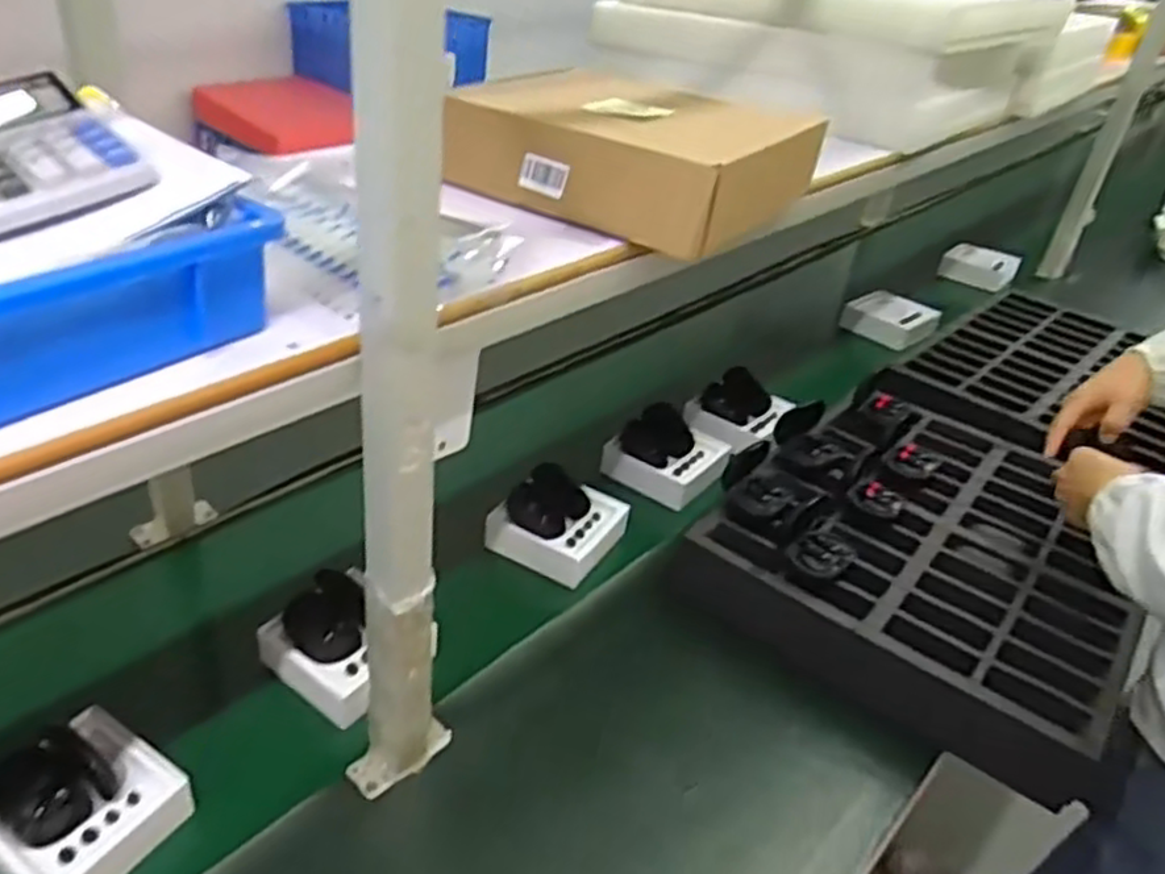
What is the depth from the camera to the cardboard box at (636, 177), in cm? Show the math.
Edges: (444, 116), (808, 189)
True size across the line of sight ≈ 37.5 cm
Size in the image = √((808 - 444)² + (189 - 116)²) = 371 px
Focal length ≈ 850 px
Depth = focal length · true size / size in the image = 850 · 37.5 / 371 = 85.9 cm
